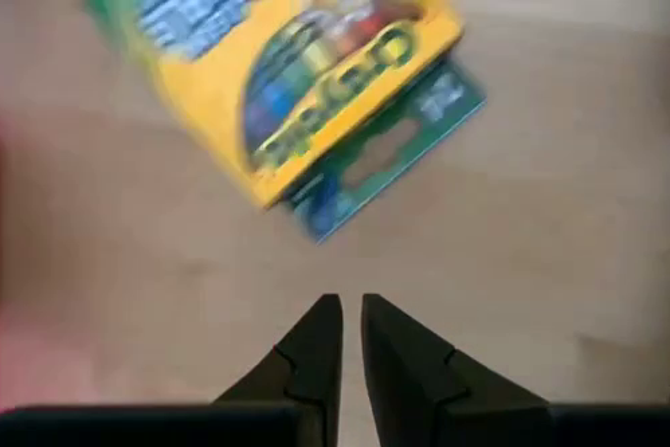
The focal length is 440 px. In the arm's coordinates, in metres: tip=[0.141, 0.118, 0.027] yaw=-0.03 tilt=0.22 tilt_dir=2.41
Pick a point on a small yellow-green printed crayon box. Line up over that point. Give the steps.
Small yellow-green printed crayon box: pixel (309, 81)
Spot straight below the gripper: (365, 266)
Gap right in the image ≈ -0.015 m
Gap up in the image ≈ 0.058 m
Image right, in the arm's axes = (cos(yaw), sin(yaw)) = (cos(-0.03), sin(-0.03)) = (1.000, -0.030)
Image up, in the arm's axes = (-sin(yaw), cos(yaw)) = (0.030, 1.000)
Move = gap right × image right + gap up × image up = -0.015 × (1.000, -0.030) + 0.058 × (0.030, 1.000) = (-0.013, 0.058) m
Goal = tip + move = (0.141, 0.118) + (-0.013, 0.058) = (0.128, 0.176) m
Length of the move = √((-0.013)² + 0.058²) = 0.059 m
Already lined up (within 0.02 m)? 0.059 ≥ 0.02, so no
